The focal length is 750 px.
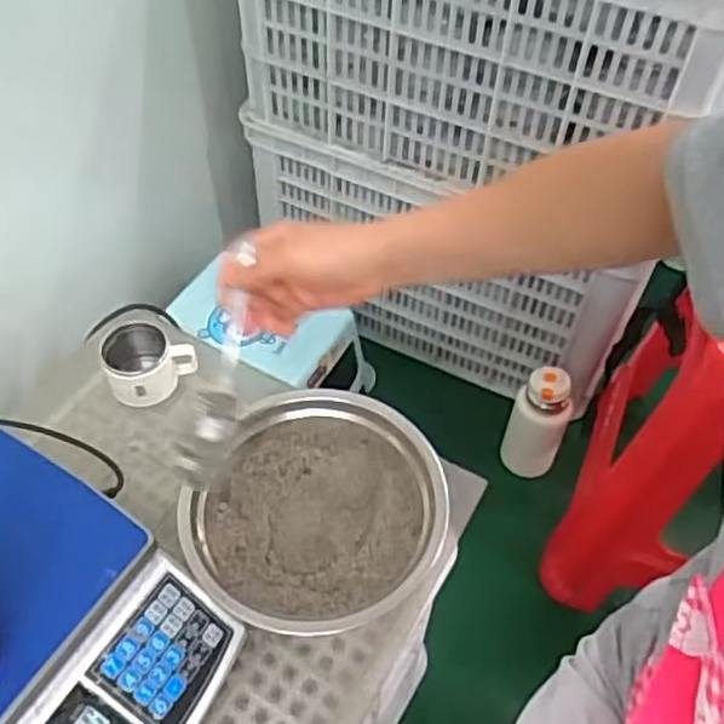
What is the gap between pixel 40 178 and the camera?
115.4 centimetres

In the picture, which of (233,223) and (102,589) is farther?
(233,223)

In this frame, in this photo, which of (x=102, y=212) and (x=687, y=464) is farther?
(x=102, y=212)

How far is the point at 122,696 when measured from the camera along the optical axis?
538 mm

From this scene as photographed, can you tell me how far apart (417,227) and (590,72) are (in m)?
0.402

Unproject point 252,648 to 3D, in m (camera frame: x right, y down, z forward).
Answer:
(-0.091, 0.239, 0.630)

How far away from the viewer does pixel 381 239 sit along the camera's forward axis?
541mm

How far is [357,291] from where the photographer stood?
564mm

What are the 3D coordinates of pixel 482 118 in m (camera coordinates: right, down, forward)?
(0.145, -0.293, 0.907)

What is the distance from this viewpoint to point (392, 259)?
543mm

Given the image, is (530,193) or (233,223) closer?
(530,193)

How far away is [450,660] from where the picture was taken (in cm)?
100.1

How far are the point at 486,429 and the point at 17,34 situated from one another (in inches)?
33.77

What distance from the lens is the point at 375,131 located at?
98.2 centimetres

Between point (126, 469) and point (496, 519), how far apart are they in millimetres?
601

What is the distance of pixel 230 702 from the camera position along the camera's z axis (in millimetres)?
606

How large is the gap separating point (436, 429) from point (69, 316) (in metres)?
0.632

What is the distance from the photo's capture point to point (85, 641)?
1.749ft

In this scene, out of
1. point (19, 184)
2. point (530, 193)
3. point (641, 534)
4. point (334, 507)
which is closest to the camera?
point (530, 193)

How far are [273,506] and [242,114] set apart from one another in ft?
2.105

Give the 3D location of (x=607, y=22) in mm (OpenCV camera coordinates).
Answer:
(247, -342, 759)

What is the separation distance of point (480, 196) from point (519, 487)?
71.0cm

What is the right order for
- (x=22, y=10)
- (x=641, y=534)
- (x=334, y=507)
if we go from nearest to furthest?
(x=334, y=507)
(x=641, y=534)
(x=22, y=10)
